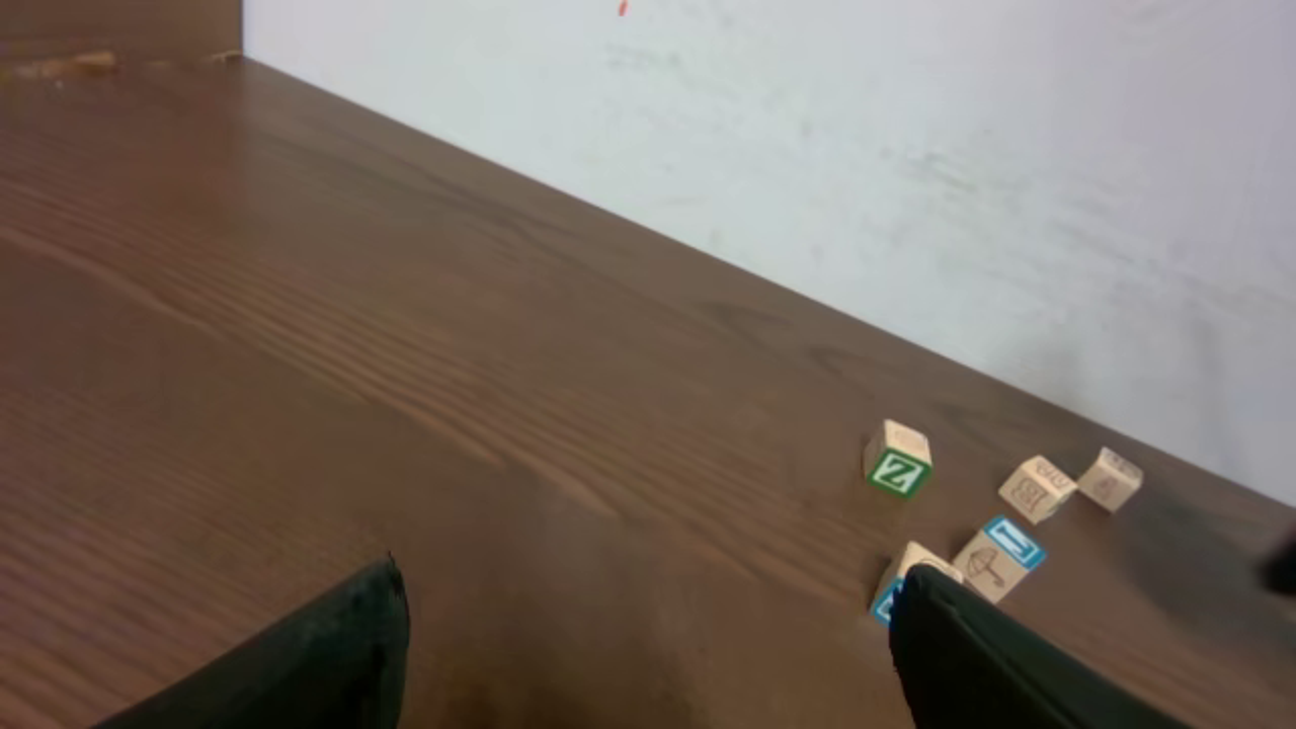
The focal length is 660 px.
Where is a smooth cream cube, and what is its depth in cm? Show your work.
Location: (1108, 482)
Endpoints: (1096, 502), (1125, 460)
Size in the image = √((1125 − 1096)² + (502 − 460)²) = 51 px
Real size ≈ 3.6 cm
Distance = focal length × real size ÷ size in the image = 660 × 3.6 ÷ 51 = 46.6 cm
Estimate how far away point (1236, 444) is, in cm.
56.9
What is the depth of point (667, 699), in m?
0.253
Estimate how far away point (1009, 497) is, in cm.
44.0
